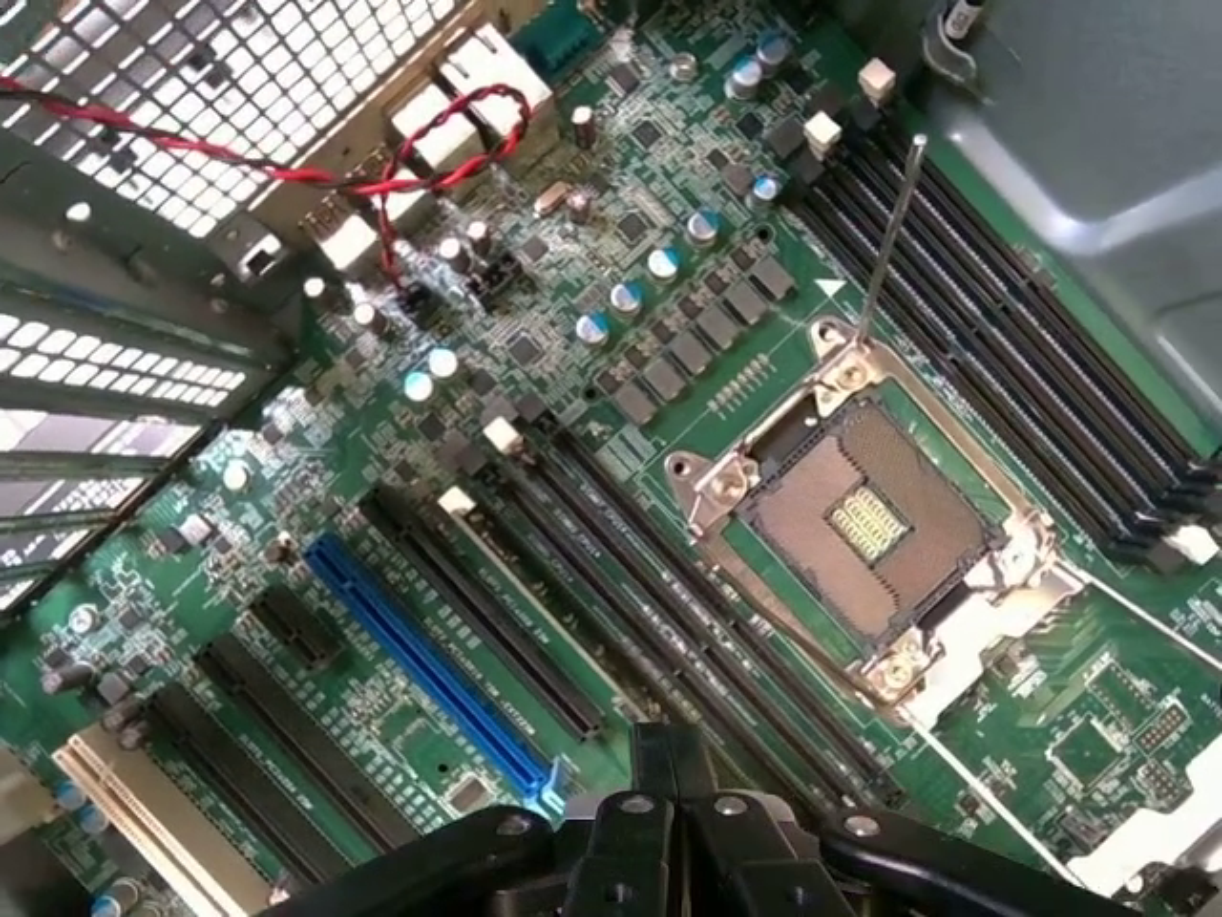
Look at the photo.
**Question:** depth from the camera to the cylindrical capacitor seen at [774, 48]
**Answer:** 20.3 cm

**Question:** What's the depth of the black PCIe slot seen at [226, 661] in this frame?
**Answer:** 20.0 cm

